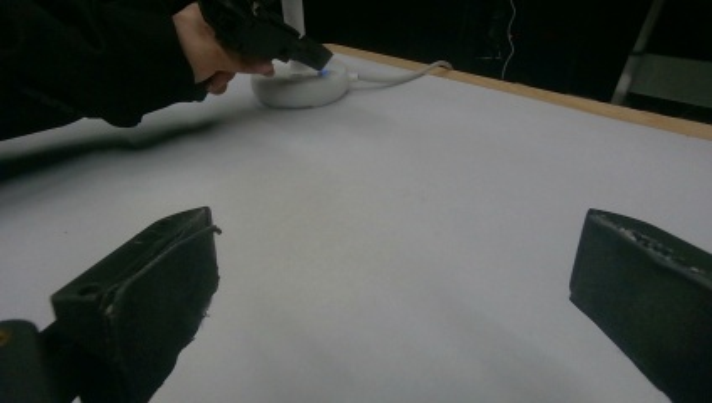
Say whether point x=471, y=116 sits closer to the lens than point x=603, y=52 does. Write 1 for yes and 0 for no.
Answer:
1
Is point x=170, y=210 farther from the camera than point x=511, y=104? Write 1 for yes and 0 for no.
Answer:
0
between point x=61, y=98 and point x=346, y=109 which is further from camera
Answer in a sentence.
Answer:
Seen from the camera, of point x=61, y=98 and point x=346, y=109 the further one is point x=346, y=109.
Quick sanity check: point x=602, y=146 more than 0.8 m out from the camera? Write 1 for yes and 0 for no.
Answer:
0
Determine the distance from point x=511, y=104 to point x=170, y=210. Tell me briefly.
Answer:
distance from point x=511, y=104 to point x=170, y=210 is roughly 0.361 m
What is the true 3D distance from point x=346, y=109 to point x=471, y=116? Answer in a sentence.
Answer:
Point x=471, y=116 lies at a distance from point x=346, y=109 of about 0.135 m.
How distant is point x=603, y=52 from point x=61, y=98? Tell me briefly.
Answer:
distance from point x=61, y=98 to point x=603, y=52 is roughly 1.780 m
